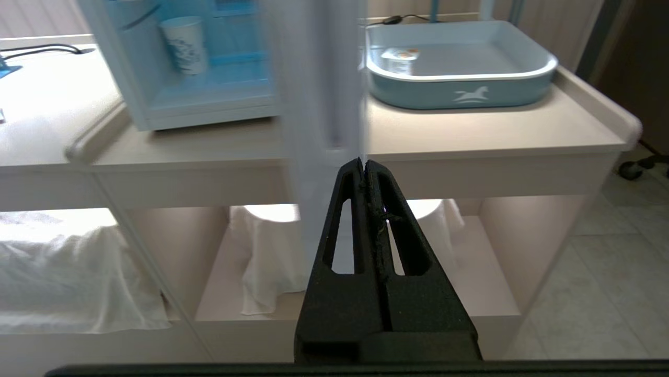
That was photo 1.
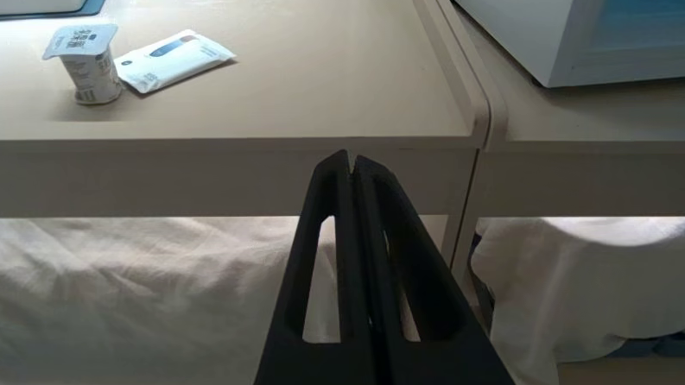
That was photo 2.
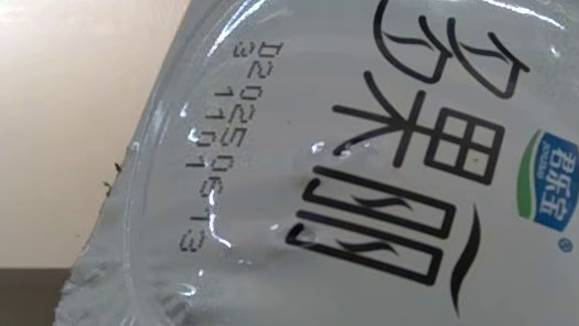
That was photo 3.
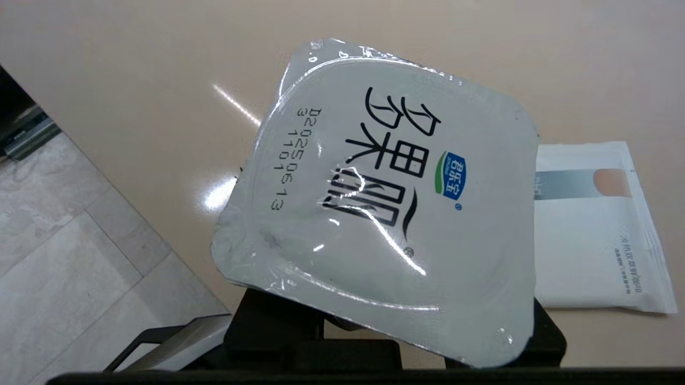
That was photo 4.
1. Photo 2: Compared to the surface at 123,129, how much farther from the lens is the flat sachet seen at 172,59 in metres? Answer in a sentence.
The camera's distance to the flat sachet seen at 172,59 is greater than its distance to the surface at 123,129 by 0.100 m.
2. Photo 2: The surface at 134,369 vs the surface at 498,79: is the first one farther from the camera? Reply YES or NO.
YES
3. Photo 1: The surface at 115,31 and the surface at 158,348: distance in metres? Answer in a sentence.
A string stretched from the surface at 115,31 to the surface at 158,348 would measure 0.835 m.
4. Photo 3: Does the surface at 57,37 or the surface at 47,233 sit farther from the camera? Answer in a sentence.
In terms of distance to the camera, between the surface at 57,37 and the surface at 47,233 the larger belongs to the surface at 57,37.
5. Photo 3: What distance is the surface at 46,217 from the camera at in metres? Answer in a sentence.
From the lens, the surface at 46,217 is about 0.445 m away.
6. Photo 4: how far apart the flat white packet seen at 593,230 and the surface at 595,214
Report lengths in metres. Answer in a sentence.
Taking depth into account, the flat white packet seen at 593,230 and the surface at 595,214 are 0.009 m apart.
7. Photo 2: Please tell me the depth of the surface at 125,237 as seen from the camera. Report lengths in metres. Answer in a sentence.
The surface at 125,237 appears at a camera distance of 0.828 m.
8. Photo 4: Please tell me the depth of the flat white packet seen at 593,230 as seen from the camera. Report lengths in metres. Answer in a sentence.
As far as I can tell, the flat white packet seen at 593,230 is 0.188 m from the camera.
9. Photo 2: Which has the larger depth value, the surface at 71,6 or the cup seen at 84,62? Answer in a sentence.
Of the surface at 71,6 and the cup seen at 84,62, the more distant from the viewpoint is the surface at 71,6.
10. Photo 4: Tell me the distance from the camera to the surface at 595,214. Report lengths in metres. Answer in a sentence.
The surface at 595,214 has a depth from the camera of 0.191 m.
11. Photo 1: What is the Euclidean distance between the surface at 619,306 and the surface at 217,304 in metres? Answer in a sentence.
The segment joining the surface at 619,306 and the surface at 217,304 has a length of 1.408 m.
